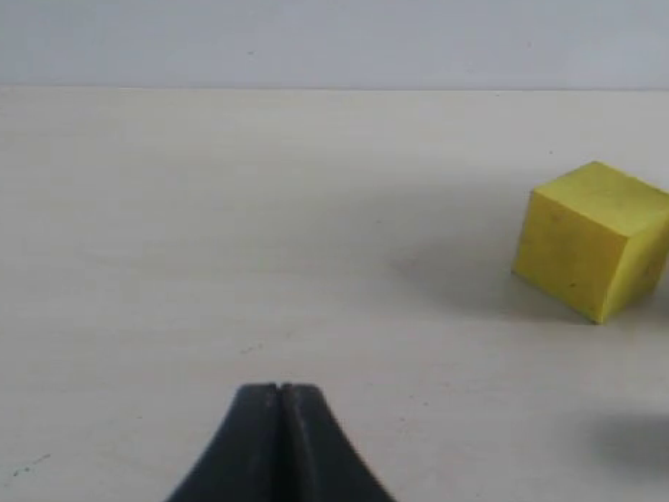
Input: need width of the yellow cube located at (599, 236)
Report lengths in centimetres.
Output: 8.4 centimetres.
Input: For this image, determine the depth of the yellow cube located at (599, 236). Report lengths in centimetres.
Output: 37.6 centimetres.
